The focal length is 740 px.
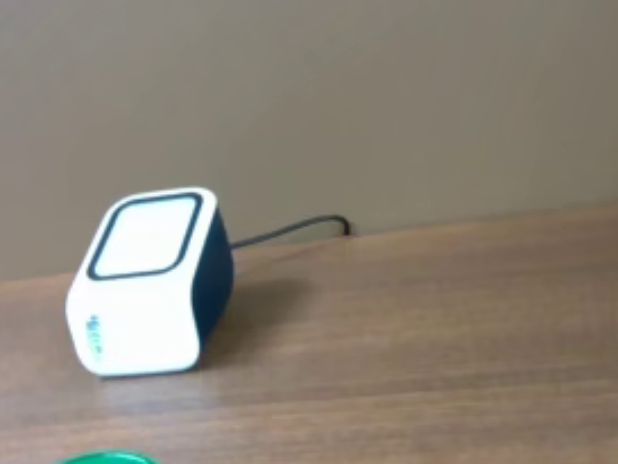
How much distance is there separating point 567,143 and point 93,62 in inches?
15.42

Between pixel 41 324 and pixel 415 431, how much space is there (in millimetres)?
361

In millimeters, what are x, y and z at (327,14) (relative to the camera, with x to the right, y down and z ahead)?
(16, -168, 576)

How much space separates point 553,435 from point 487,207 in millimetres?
288

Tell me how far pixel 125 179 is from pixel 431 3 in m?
0.305

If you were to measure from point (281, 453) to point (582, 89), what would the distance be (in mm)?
364

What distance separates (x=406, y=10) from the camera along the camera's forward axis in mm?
562

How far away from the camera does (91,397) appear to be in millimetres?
502

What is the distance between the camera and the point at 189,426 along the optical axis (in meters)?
0.444

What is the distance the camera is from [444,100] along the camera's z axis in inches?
23.04

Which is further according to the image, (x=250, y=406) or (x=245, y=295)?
(x=245, y=295)

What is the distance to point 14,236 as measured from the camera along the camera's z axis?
717mm

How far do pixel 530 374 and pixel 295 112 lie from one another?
0.306 m

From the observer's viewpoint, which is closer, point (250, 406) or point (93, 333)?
point (250, 406)

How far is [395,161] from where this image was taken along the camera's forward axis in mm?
615

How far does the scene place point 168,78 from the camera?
62.4cm

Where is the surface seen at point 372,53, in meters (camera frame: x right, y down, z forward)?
(0.052, -0.141, 0.581)

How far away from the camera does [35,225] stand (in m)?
0.708

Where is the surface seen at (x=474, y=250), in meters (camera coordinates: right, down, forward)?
(0.132, 0.014, 0.570)

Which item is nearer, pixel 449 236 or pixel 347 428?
pixel 347 428

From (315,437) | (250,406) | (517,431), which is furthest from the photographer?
(250,406)

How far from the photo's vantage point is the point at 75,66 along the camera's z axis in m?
0.635

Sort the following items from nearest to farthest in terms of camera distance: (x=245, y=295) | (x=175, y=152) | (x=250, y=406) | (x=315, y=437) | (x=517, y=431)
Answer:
(x=517, y=431) < (x=315, y=437) < (x=250, y=406) < (x=245, y=295) < (x=175, y=152)
